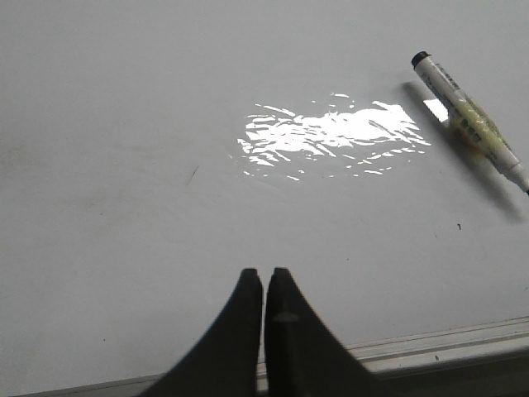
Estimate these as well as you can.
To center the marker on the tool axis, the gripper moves 5.8 inches to the right and 0.4 inches up.
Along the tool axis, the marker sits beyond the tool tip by 7.5 inches.
